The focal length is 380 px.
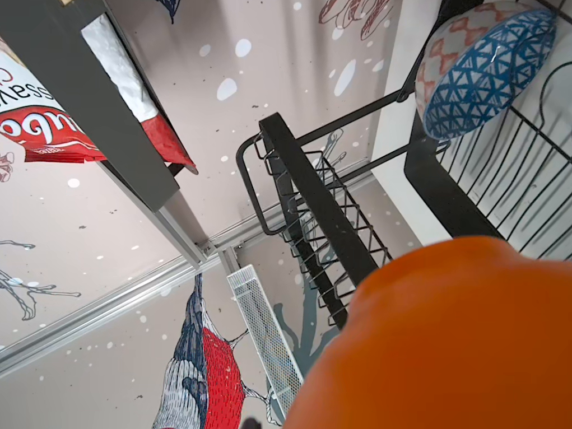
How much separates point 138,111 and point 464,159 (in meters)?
0.38

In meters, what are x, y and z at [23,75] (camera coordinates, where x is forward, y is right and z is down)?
(0.269, -0.188, -0.093)

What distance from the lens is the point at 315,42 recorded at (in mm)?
536

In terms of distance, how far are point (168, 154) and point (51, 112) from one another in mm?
95

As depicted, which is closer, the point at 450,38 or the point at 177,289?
the point at 450,38

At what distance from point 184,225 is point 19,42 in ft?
1.76

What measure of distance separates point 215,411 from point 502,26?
27.73 inches

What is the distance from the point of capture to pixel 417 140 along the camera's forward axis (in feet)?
1.54

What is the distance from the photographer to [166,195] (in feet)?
1.23

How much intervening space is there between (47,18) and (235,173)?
1.571 feet

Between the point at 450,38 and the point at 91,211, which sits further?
the point at 91,211

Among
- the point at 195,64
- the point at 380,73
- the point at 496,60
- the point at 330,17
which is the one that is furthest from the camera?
the point at 380,73

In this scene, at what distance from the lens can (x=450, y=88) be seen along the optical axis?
0.31 m

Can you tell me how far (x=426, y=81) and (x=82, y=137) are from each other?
0.963ft

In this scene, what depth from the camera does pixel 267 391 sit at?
71.4 cm

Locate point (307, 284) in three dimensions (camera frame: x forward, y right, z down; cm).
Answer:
(78.5, 4.4, 13.8)

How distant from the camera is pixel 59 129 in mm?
324

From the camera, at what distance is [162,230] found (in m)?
0.61

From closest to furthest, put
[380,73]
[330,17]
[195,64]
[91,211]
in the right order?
[195,64], [330,17], [91,211], [380,73]

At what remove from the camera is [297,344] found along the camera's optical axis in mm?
742

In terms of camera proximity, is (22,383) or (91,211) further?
(22,383)

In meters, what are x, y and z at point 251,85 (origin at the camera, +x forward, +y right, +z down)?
(0.545, -0.051, -0.172)

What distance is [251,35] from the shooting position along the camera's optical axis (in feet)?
1.58
